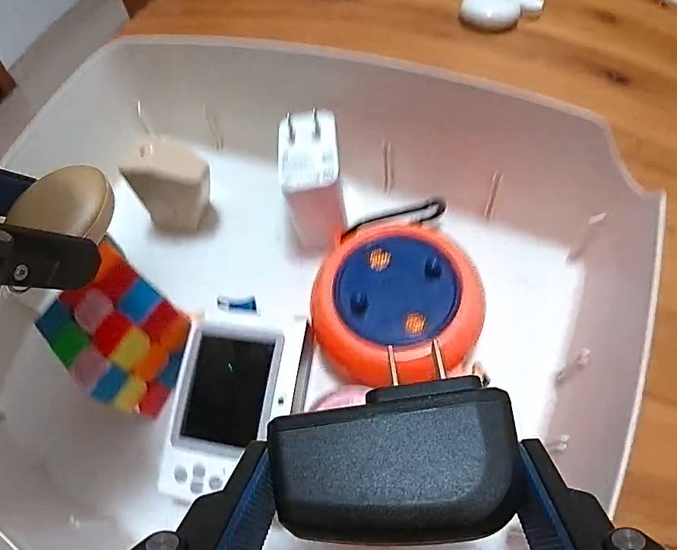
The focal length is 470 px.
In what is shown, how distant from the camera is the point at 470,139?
0.206 meters

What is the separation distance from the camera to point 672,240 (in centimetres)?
22.9

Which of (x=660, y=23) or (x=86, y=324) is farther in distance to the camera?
(x=660, y=23)

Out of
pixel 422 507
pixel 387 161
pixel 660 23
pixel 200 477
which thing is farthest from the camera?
pixel 660 23

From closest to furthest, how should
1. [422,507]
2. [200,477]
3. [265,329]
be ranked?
[422,507], [200,477], [265,329]

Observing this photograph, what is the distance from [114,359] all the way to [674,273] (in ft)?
0.948

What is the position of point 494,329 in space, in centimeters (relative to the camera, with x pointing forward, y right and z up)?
(21.5, 7.4, -2.5)

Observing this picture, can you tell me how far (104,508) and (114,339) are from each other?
9.5 cm

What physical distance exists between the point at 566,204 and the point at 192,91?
218 millimetres

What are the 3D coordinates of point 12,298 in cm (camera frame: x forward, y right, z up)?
(23.4, -19.9, -0.8)

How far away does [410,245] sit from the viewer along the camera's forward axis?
0.205 metres

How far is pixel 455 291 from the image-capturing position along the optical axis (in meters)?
0.191

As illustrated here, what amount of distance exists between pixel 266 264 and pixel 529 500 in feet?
0.616

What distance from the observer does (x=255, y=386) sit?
0.632 ft

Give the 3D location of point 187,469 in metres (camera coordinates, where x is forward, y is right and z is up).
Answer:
(0.180, -0.066, -0.080)

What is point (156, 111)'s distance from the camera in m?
0.285

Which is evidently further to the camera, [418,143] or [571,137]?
[418,143]

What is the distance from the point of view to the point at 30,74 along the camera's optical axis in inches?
70.72

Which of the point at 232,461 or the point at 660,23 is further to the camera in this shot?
the point at 660,23

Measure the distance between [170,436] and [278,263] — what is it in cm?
10.6

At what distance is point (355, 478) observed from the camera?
9.7 cm

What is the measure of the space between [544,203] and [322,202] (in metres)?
0.108

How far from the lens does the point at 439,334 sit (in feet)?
0.604
